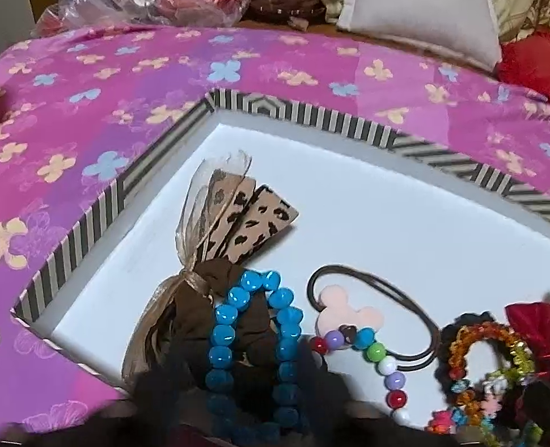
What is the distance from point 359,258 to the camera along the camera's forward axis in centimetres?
20.8

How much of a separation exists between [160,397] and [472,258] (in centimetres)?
21.6

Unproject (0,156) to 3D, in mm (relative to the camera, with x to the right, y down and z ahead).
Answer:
(-279, -79, 276)

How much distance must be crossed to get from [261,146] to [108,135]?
0.14m

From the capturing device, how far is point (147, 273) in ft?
0.63

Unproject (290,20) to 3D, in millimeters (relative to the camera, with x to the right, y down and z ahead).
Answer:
(43, -442, 670)

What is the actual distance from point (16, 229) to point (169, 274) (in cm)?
12.5

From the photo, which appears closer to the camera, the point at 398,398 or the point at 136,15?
the point at 398,398

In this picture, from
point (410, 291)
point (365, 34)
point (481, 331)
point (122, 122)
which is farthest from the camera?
point (365, 34)

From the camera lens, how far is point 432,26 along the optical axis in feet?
2.09

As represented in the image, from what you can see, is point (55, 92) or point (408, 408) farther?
point (55, 92)

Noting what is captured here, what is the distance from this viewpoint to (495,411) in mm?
131

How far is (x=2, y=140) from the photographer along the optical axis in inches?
11.70

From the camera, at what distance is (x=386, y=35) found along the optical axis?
0.67 m

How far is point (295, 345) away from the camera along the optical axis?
0.446 feet

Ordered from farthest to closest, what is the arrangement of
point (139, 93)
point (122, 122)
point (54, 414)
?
point (139, 93)
point (122, 122)
point (54, 414)

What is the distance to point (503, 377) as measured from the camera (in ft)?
0.47

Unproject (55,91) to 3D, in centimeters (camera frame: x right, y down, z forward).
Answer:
(-27.5, -18.1, 36.3)

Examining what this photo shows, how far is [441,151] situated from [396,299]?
0.407 ft

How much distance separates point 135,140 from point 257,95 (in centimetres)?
11.5

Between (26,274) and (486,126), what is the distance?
0.47m

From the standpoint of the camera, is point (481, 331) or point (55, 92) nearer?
point (481, 331)

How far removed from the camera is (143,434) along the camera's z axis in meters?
0.07
